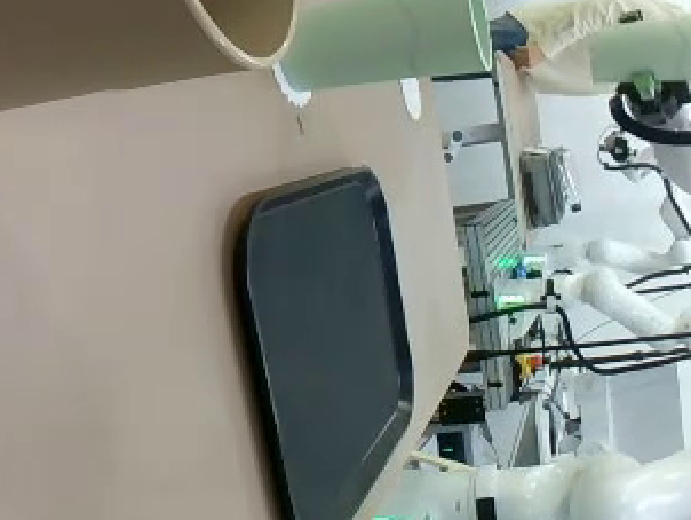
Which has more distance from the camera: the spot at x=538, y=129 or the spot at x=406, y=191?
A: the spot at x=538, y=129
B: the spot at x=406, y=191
A: the spot at x=538, y=129
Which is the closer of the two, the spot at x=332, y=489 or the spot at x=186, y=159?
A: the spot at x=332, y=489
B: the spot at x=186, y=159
B: the spot at x=186, y=159
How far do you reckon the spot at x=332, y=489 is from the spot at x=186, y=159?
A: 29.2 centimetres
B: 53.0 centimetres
A: 29.2 centimetres
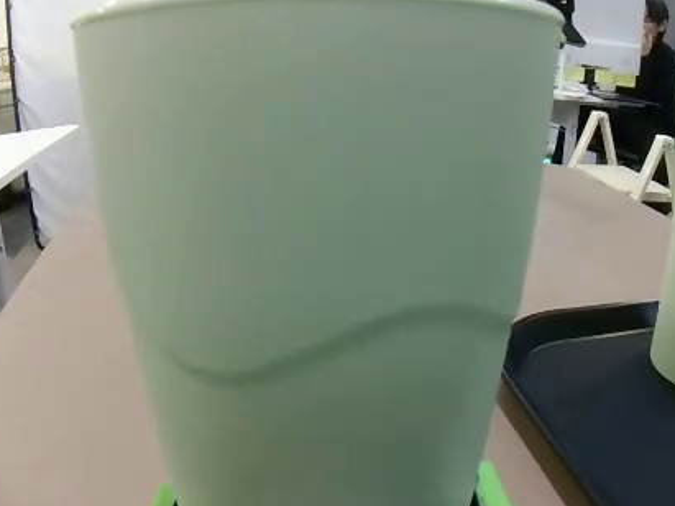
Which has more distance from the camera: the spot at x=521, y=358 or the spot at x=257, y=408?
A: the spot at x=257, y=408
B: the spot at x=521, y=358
B: the spot at x=521, y=358
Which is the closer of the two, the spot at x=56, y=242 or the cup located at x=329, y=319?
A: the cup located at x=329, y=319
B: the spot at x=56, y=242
A: the cup located at x=329, y=319
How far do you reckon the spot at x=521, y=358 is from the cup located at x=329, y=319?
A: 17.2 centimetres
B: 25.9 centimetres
B: 25.9 centimetres
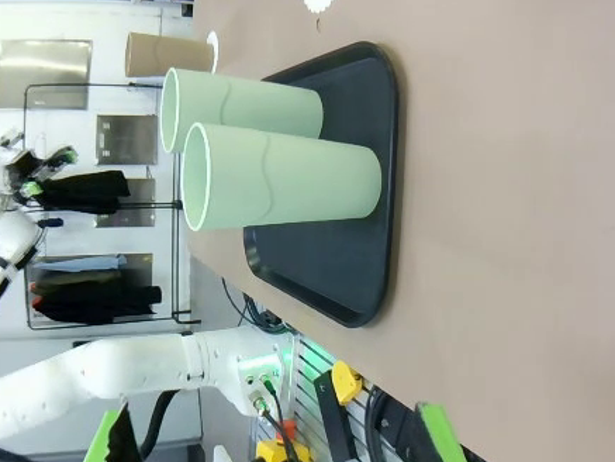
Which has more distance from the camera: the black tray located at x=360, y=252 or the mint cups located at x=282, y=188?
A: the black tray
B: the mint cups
A: the black tray
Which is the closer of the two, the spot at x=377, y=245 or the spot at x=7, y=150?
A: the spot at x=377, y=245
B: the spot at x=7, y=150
A: the spot at x=377, y=245
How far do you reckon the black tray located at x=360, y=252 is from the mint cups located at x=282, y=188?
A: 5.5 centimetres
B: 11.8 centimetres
B: 11.8 centimetres
